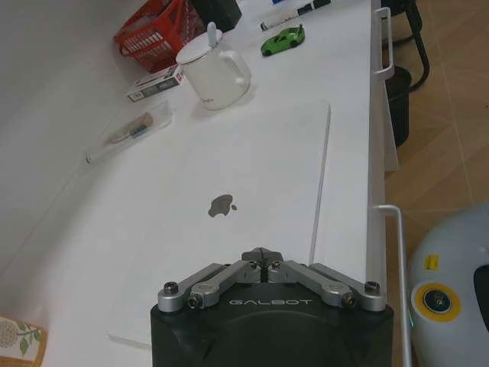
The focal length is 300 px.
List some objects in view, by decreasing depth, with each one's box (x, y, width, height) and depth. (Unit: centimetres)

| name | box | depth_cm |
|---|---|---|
| small white box | [127, 64, 56, 38] | 68.6 |
| red plastic basket | [114, 0, 90, 73] | 65.4 |
| green toy car | [261, 24, 44, 33] | 49.6 |
| white ceramic mug | [176, 30, 75, 80] | 45.6 |
| white laptop | [108, 102, 222, 244] | 35.6 |

